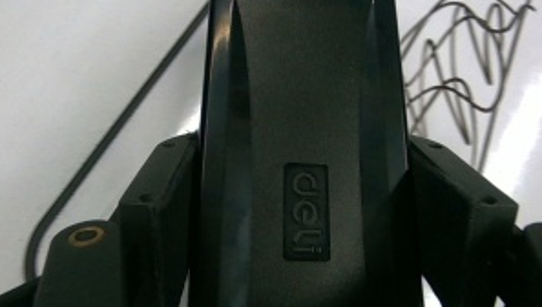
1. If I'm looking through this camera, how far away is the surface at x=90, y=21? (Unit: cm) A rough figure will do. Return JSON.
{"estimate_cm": 14}
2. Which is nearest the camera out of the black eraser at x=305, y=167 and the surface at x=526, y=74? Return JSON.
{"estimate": "black eraser at x=305, y=167"}
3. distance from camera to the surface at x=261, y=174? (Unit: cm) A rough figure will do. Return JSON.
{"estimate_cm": 8}
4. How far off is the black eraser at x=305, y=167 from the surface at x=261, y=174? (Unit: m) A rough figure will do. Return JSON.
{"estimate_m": 0.01}
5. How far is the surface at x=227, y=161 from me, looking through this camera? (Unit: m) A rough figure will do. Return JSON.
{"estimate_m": 0.08}
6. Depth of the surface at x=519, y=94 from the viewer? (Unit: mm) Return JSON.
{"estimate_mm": 127}
